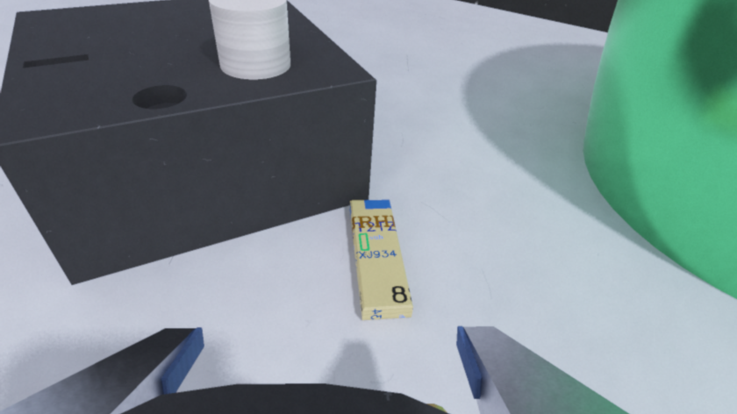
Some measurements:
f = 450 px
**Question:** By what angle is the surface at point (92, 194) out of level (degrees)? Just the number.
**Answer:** 90

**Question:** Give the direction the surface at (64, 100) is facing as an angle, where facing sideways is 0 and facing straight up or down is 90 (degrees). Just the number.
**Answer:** 90

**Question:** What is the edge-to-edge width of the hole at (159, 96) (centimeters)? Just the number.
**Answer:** 2.0

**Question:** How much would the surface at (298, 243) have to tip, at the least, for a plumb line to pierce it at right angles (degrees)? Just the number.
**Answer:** 0

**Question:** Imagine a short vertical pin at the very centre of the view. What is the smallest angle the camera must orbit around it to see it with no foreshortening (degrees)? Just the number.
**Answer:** 41

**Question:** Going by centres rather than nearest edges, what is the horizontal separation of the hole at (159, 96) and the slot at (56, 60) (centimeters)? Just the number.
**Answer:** 6.0

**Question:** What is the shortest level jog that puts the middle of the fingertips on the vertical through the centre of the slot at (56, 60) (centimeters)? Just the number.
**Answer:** 18.0

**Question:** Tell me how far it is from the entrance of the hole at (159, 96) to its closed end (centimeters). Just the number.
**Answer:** 0.8

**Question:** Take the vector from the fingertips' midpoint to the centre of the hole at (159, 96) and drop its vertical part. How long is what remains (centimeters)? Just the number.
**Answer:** 12.3

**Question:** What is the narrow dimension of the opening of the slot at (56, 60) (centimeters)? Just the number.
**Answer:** 0.7

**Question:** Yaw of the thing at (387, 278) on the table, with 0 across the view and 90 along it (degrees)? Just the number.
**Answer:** 84

